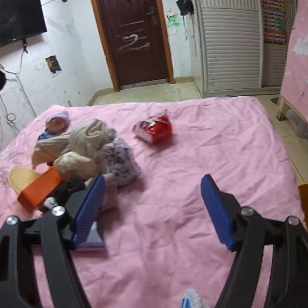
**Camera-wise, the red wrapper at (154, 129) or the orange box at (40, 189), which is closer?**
the orange box

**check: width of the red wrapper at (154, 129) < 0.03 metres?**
no

